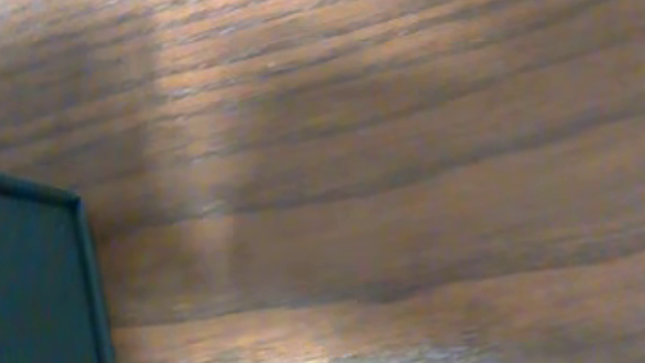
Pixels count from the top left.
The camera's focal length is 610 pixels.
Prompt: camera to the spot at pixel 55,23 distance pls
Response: Approximately 0.172 meters

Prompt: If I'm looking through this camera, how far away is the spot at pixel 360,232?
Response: Approximately 0.147 meters

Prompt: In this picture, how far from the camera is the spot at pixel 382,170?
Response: Approximately 0.149 meters

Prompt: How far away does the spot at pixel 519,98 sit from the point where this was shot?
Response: Approximately 0.145 meters

